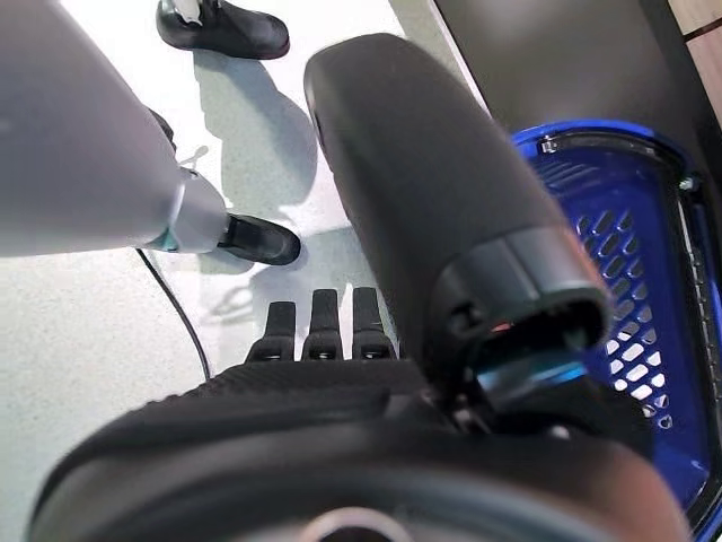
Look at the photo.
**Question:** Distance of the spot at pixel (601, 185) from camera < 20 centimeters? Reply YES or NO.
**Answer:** NO

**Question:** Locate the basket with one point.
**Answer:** (615, 226)

